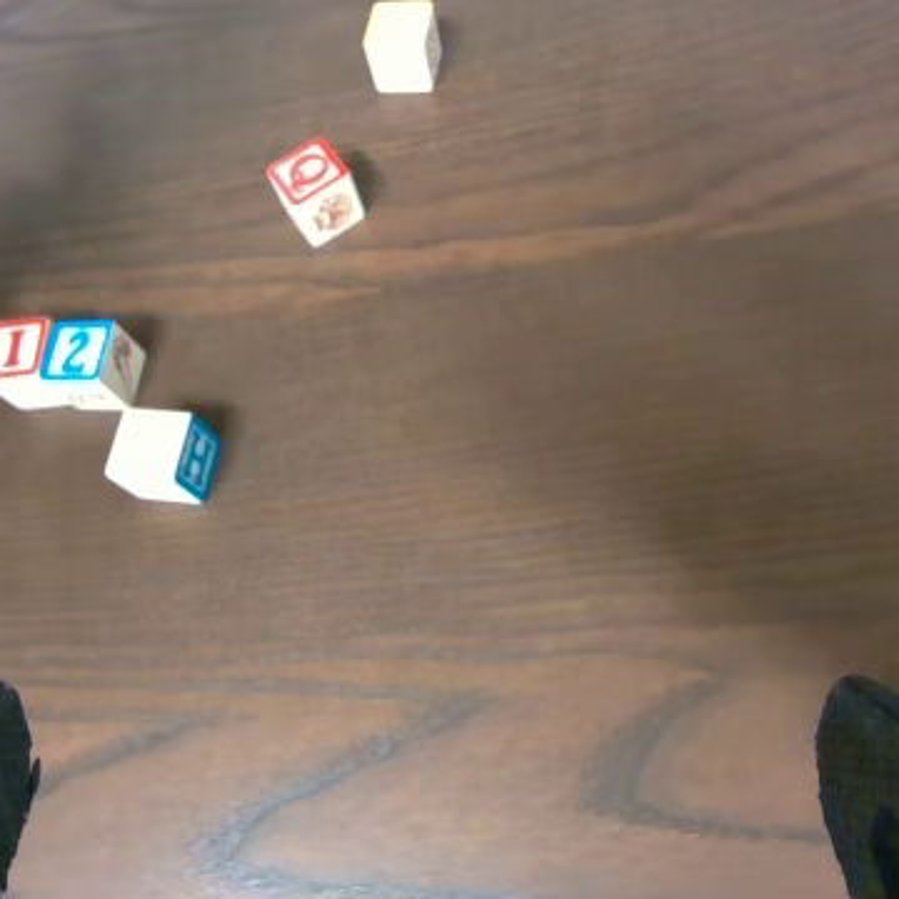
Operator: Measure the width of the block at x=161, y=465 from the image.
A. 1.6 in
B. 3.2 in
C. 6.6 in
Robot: A
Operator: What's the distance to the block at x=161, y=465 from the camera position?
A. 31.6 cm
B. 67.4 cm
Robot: A
